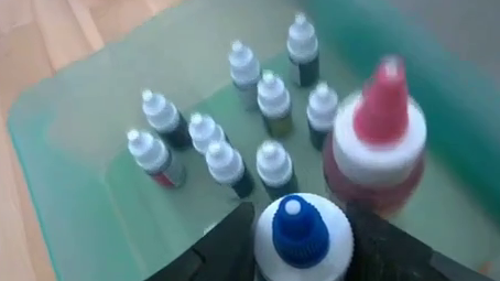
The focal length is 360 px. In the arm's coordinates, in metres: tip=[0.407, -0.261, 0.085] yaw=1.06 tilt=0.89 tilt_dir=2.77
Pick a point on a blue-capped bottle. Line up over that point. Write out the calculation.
Blue-capped bottle: at (297, 247)
Spot straight below the gripper: (298, 231)
Gap right in the picture ~ 0.002 m
Gap up in the picture ~ -0.013 m
Picture right, in the arm's axes = (cos(yaw), sin(yaw)) = (cos(1.06), sin(1.06)) = (0.489, 0.872)
Picture up, in the arm's axes = (-sin(yaw), cos(yaw)) = (-0.872, 0.489)
Move = gap right * picture right + gap up * picture up = 0.002 * (0.489, 0.872) + (-0.013) * (-0.872, 0.489) = (0.012, -0.005) m
Goal = tip + move = (0.407, -0.261) + (0.012, -0.005) = (0.419, -0.266) m
Distance to move = sqrt(0.012**2 + (-0.005)**2) = 0.013 m
Lined up already (within 0.02 m)? 0.013 < 0.02, so yes
